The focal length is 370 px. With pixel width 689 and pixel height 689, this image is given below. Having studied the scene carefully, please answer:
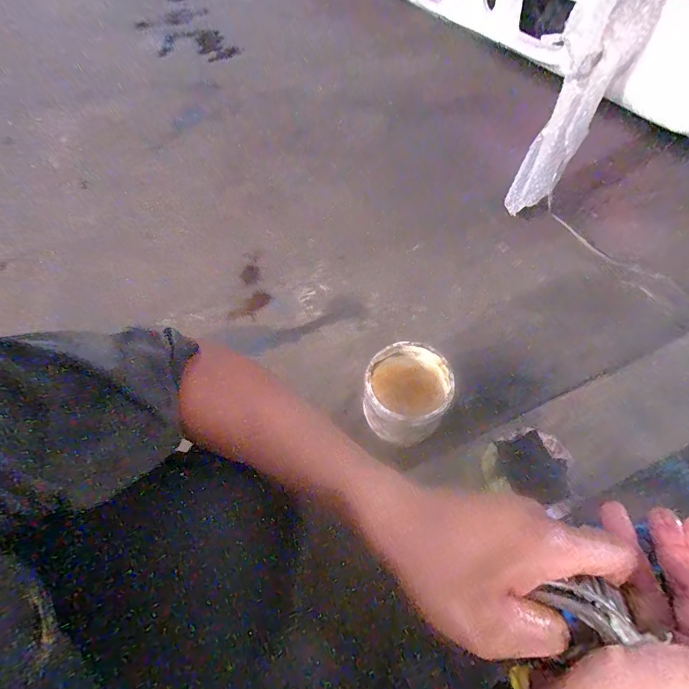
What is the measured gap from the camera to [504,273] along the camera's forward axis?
100.3 cm

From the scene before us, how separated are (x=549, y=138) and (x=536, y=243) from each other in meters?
0.264

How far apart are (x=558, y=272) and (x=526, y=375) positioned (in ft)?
1.115

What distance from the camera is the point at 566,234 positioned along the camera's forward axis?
1030mm

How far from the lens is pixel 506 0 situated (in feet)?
3.383

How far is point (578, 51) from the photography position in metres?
0.823

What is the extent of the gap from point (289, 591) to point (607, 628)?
19.2cm

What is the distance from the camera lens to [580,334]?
92.8 cm

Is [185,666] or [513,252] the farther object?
[513,252]

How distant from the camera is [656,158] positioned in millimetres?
1008

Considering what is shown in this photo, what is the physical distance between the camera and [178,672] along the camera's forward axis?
240 millimetres

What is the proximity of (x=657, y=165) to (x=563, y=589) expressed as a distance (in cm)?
127.8

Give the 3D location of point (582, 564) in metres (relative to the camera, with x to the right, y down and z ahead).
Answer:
(0.118, 0.109, 0.185)

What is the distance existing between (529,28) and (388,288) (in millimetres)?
863

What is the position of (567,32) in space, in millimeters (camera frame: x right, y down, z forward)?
(509, -713, 848)

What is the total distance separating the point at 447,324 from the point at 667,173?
0.770m

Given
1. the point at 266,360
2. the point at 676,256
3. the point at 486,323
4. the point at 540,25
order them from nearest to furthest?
the point at 266,360, the point at 486,323, the point at 540,25, the point at 676,256

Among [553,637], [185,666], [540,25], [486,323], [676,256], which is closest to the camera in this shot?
[553,637]

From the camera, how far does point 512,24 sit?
3.532 ft

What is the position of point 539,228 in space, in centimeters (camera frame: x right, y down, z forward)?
(56.0, -33.3, 106.5)

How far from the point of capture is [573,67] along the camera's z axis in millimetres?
845

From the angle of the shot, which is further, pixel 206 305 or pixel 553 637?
pixel 206 305

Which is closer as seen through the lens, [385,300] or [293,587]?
[293,587]
